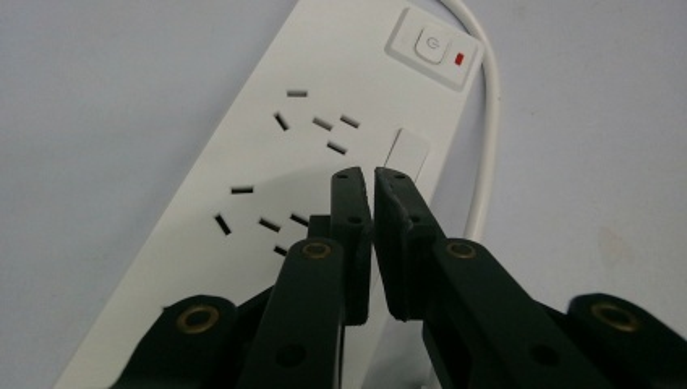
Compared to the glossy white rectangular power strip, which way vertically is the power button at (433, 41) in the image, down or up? up
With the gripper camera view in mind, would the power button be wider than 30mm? no
